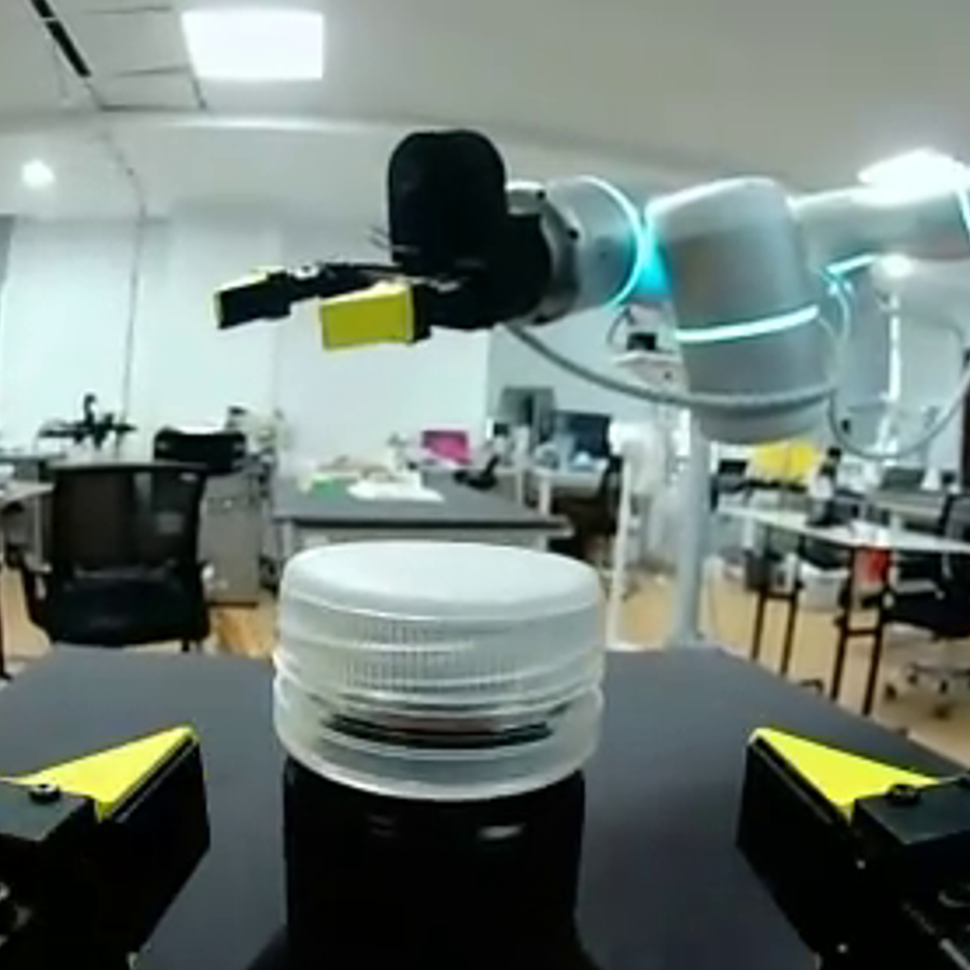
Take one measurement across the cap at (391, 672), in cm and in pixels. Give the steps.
Actual span ≈ 3.5 cm
Endpoints: (274, 672), (604, 672)
Span in pixels = 604 - 274 = 330 px
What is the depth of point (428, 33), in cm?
214.8
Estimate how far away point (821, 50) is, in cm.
203.5
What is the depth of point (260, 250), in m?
3.66
